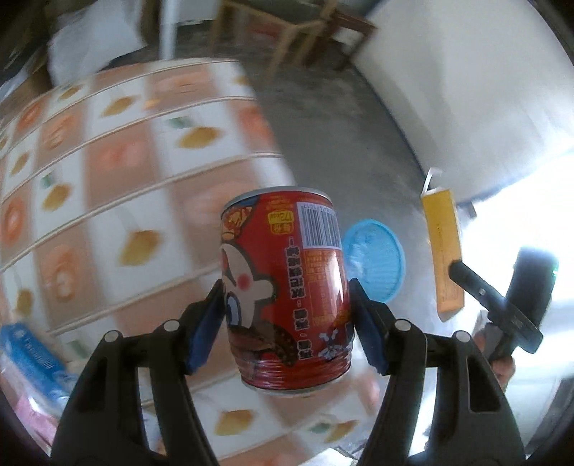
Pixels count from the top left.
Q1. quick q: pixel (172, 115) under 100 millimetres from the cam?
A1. no

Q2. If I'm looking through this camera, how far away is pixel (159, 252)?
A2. around 179 millimetres

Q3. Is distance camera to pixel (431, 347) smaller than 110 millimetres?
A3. yes

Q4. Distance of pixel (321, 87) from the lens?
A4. around 1049 millimetres

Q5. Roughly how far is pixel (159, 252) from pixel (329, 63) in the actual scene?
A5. around 1570 millimetres

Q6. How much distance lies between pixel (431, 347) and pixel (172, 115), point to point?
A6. around 309 millimetres

